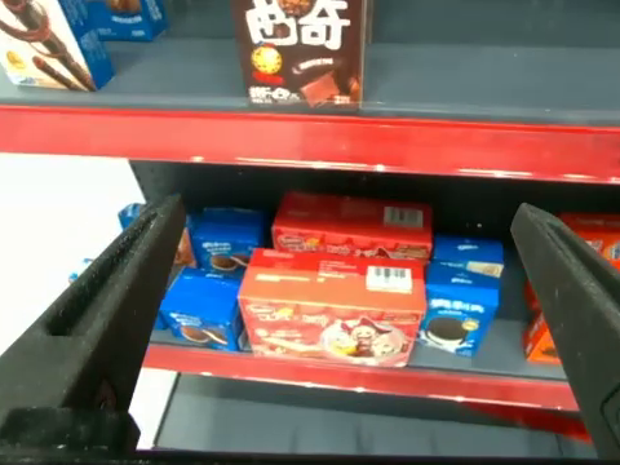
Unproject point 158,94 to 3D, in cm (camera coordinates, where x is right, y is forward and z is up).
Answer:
(-11.4, 31.8, 10.4)

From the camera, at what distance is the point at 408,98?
1.024ft

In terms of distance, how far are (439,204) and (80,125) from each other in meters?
0.497

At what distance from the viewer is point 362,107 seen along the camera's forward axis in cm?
30.3

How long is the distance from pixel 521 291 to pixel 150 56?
0.589m

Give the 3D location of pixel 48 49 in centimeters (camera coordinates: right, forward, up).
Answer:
(-19.1, 30.8, 13.4)

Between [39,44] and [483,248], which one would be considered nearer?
[39,44]

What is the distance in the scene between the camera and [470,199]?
0.629 meters

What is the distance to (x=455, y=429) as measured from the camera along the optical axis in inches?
33.26

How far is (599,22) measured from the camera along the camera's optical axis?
40.7 cm

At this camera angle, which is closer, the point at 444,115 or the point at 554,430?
the point at 444,115

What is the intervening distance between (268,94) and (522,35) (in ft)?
0.876

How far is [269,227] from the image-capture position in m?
0.649

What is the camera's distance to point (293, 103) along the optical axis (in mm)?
301

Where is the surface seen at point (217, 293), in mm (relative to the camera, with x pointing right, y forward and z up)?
(-121, 554, -81)

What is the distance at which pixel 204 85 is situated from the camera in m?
0.326

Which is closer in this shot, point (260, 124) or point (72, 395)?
point (72, 395)

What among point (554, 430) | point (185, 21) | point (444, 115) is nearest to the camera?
point (444, 115)

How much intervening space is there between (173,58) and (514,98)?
276mm

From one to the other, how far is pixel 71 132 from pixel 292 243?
314 millimetres

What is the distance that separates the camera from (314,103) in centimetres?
29.8

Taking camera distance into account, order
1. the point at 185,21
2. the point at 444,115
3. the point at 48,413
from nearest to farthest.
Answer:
1. the point at 48,413
2. the point at 444,115
3. the point at 185,21

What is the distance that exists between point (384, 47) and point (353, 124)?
5.17 inches
